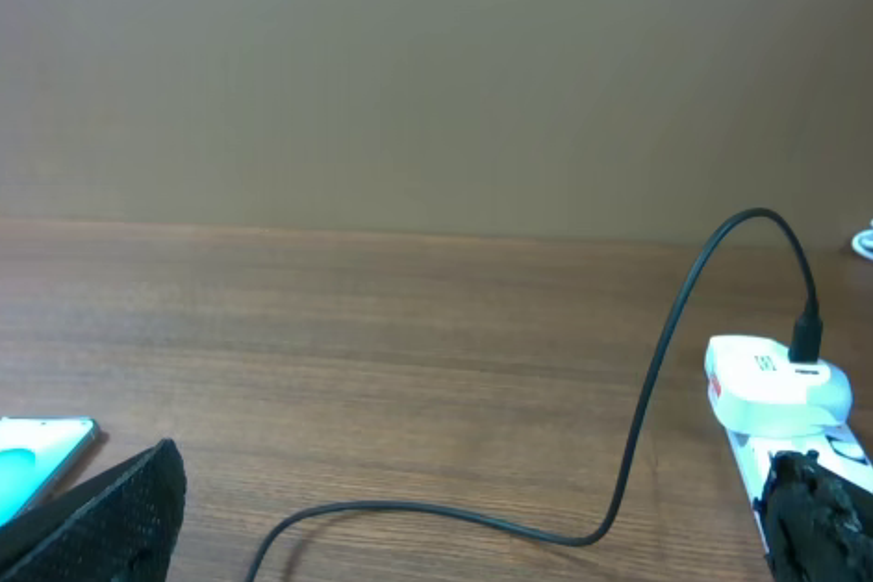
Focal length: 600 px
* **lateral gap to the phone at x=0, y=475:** left: 0.262m
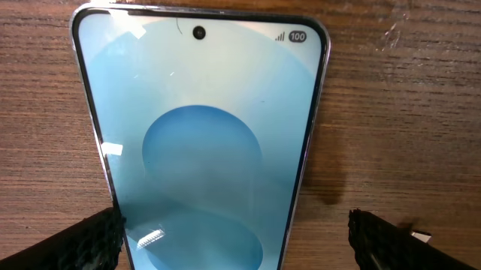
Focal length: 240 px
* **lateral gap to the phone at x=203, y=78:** left: 0.010m
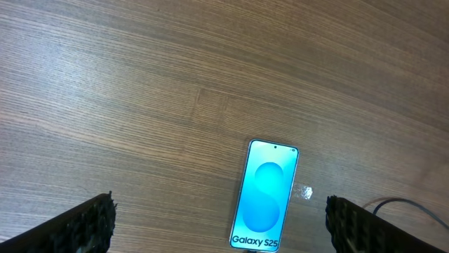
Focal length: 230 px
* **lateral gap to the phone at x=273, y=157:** right: 0.065m
